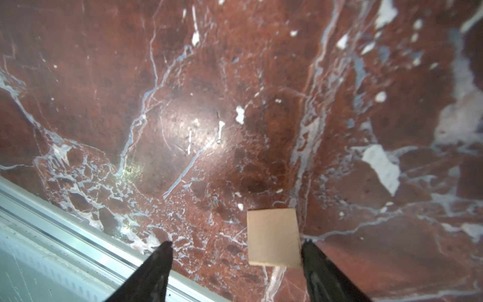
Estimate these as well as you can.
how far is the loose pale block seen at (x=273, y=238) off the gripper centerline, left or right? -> 2cm right
